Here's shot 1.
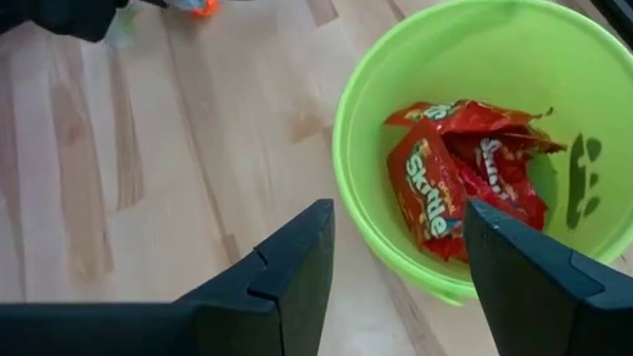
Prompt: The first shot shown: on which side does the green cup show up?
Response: Right

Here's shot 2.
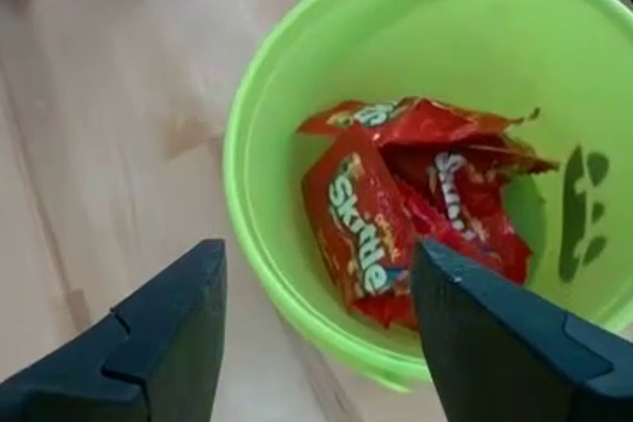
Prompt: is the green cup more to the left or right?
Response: Right

